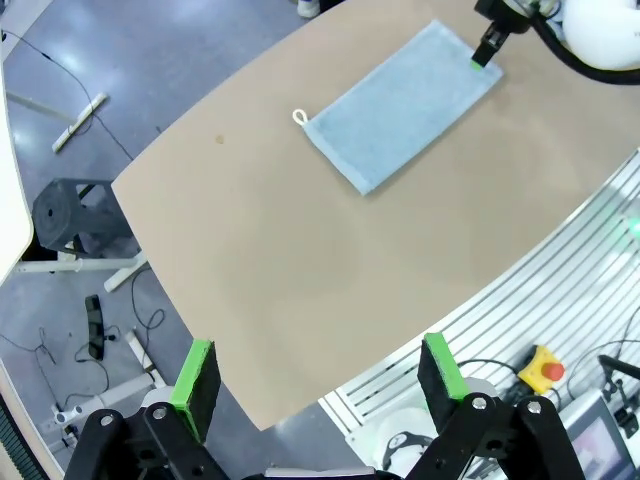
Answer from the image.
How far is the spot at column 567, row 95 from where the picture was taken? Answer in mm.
546 millimetres.

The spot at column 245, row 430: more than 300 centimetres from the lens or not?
No.

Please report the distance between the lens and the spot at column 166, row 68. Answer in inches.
66 inches.

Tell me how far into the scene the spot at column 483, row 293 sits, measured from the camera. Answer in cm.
70 centimetres.

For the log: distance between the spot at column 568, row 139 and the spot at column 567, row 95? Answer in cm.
10 centimetres.

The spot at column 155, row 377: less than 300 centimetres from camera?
Yes.

